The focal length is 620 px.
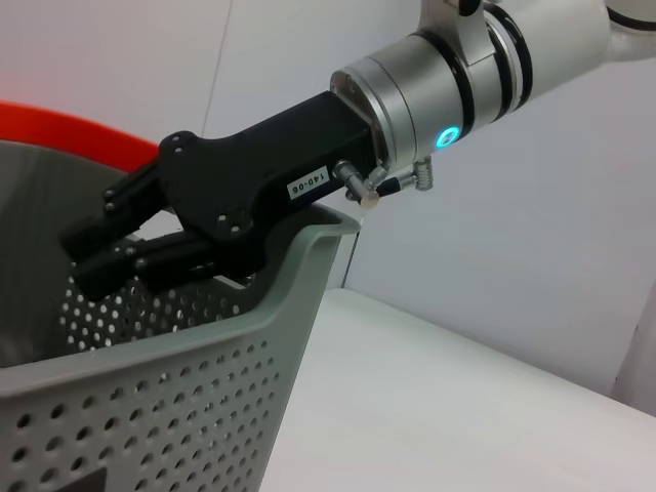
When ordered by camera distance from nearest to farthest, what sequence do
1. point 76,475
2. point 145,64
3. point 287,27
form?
1. point 76,475
2. point 145,64
3. point 287,27

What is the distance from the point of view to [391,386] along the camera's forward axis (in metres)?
0.623

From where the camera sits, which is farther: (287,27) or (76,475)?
(287,27)

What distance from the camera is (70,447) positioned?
0.602 feet

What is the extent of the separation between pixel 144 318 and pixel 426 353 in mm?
436

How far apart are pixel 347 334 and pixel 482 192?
0.955ft

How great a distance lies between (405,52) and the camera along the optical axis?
0.276 m

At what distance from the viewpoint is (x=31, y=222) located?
1.349 feet

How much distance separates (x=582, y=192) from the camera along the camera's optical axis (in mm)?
818

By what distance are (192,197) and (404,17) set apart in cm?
67.4

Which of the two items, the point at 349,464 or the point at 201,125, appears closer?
the point at 349,464

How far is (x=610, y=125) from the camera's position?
31.33 inches

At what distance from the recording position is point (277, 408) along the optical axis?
1.001ft

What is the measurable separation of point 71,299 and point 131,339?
0.175 feet

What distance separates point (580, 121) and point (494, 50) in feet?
1.973

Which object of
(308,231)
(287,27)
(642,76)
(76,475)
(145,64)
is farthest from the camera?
(642,76)

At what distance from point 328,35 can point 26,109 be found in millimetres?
388

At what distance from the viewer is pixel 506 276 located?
864 millimetres

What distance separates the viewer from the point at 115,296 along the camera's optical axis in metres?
0.409

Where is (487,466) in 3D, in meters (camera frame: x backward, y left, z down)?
(-0.517, -0.137, 0.179)

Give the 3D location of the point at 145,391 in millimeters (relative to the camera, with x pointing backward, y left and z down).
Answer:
(-204, 57, 46)

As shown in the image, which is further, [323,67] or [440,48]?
[323,67]

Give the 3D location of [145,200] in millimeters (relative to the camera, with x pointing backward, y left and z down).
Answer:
(-297, 83, -23)
